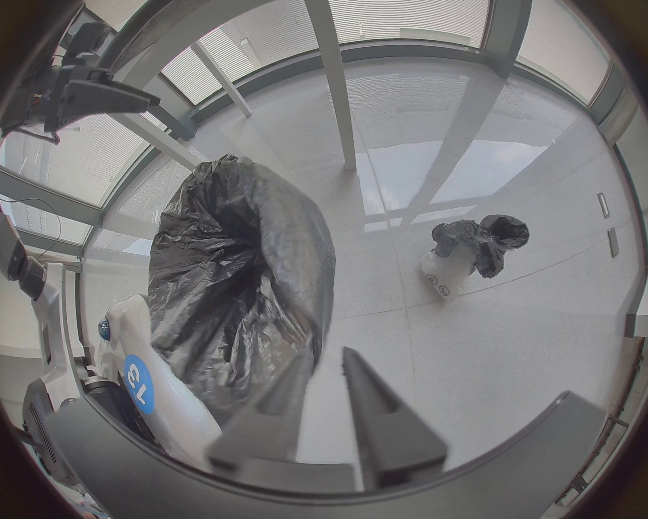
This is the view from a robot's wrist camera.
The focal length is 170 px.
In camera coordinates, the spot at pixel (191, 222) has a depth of 0.181m.
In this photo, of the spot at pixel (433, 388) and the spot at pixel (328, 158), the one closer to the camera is the spot at pixel (433, 388).
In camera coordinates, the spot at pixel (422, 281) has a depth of 0.320m.
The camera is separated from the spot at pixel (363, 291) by 0.345m.
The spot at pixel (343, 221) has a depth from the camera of 0.376m.
